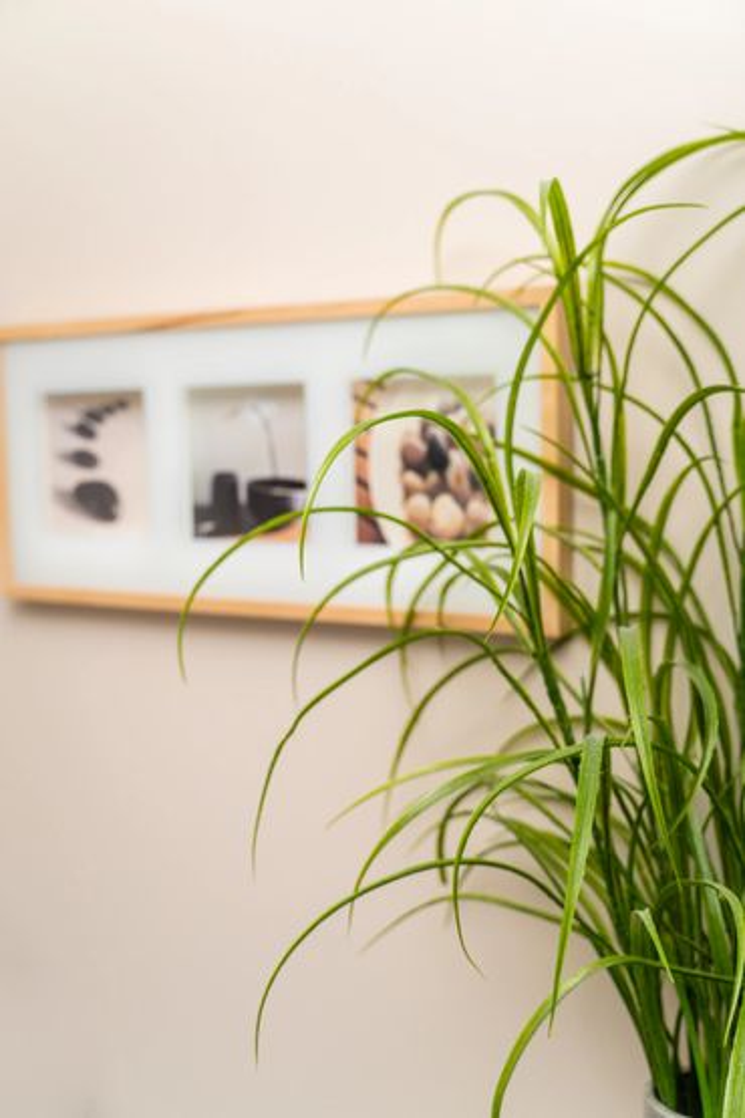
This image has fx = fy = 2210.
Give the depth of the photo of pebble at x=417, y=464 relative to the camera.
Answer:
I'd say 177.9 cm.
